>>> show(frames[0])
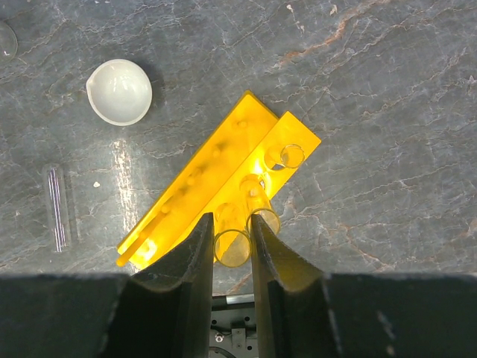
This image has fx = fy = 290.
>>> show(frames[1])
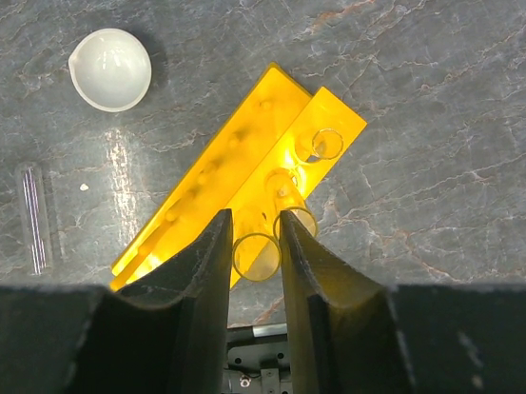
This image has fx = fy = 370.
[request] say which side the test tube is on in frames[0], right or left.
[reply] left
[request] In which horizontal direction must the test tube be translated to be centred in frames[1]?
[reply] right
